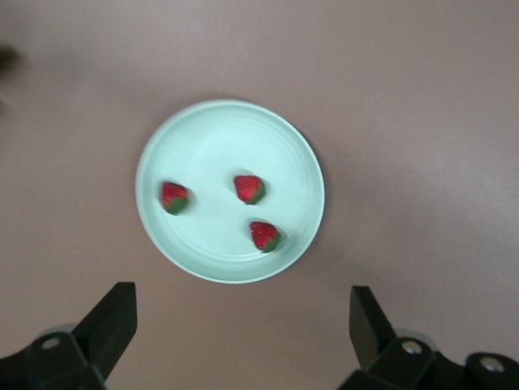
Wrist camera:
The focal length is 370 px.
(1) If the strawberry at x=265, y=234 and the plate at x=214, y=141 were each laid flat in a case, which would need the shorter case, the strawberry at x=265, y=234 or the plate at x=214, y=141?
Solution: the strawberry
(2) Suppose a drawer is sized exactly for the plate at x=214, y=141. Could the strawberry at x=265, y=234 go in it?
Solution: yes
